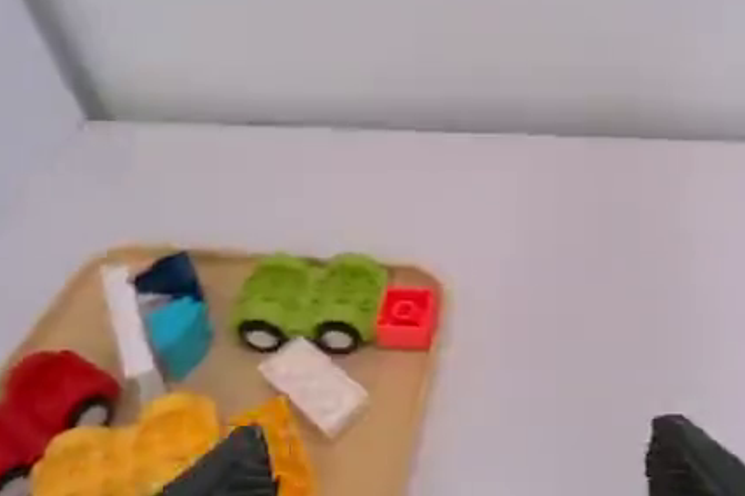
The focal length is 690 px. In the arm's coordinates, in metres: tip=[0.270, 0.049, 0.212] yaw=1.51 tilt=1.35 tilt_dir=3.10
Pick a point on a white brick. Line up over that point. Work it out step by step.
White brick: at (316, 386)
Going straight down, the gripper lands: below the image
Offset right in the image ≈ -0.104 m
Offset up in the image ≈ 0.187 m
Image right, in the arm's axes = (cos(yaw), sin(yaw)) = (cos(1.51), sin(1.51)) = (0.061, 0.998)
Image up, in the arm's axes = (-sin(yaw), cos(yaw)) = (-0.998, 0.061)
Move = offset right · image right + offset up · image up = -0.104 · (0.061, 0.998) + 0.187 · (-0.998, 0.061) = (-0.193, -0.092) m
Goal = tip + move = (0.270, 0.049) + (-0.193, -0.092) = (0.077, -0.043) m
Distance to move = √((-0.193)² + (-0.092)²) = 0.214 m
Lined up already (within 0.02 m)? 0.214 ≥ 0.02, so no
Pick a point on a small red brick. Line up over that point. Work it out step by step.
Small red brick: at (405, 316)
Going straight down, the gripper lands: below the image
Offset right in the image ≈ -0.055 m
Offset up in the image ≈ 0.234 m
Image right, in the arm's axes = (cos(yaw), sin(yaw)) = (cos(1.51), sin(1.51)) = (0.061, 0.998)
Image up, in the arm's axes = (-sin(yaw), cos(yaw)) = (-0.998, 0.061)
Move = offset right · image right + offset up · image up = -0.055 · (0.061, 0.998) + 0.234 · (-0.998, 0.061) = (-0.237, -0.041) m
Goal = tip + move = (0.270, 0.049) + (-0.237, -0.041) = (0.033, 0.008) m
Distance to move = √((-0.237)² + (-0.041)²) = 0.241 m
Lined up already (within 0.02 m)? 0.241 ≥ 0.02, so no
